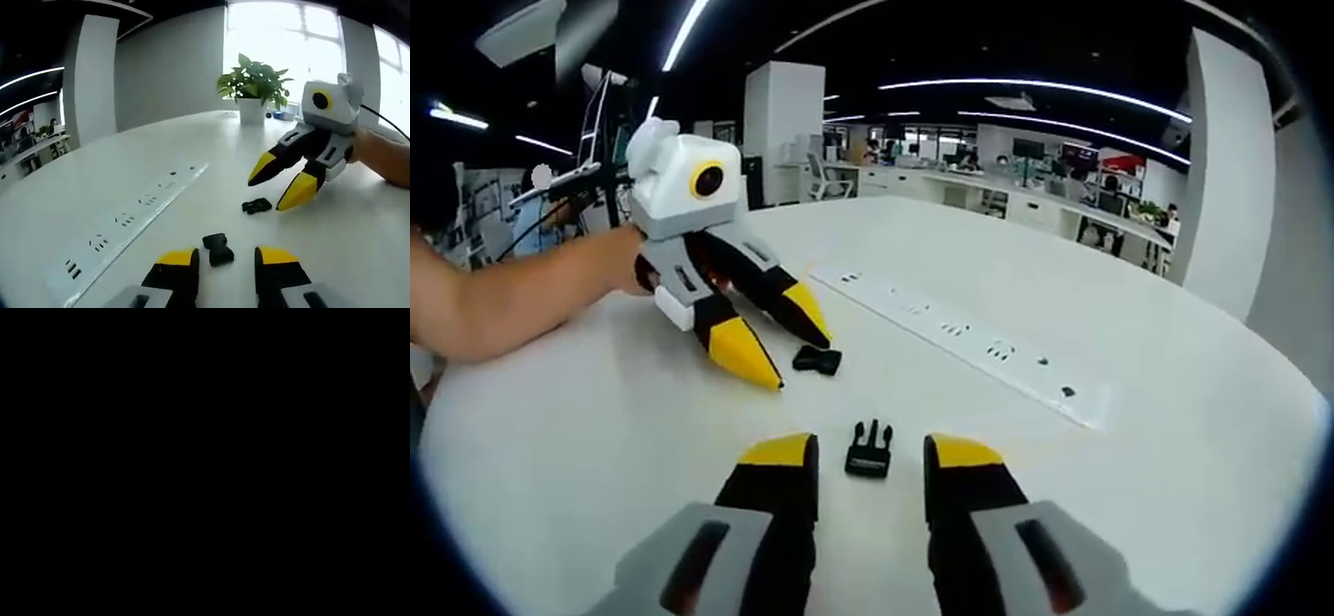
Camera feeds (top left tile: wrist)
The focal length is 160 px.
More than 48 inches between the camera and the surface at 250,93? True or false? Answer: False
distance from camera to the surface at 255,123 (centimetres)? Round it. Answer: 77 centimetres
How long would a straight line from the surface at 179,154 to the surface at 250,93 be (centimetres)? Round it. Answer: 54 centimetres
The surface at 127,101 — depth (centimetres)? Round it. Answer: 261 centimetres
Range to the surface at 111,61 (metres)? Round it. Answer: 1.95 metres
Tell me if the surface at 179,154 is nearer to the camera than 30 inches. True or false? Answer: True
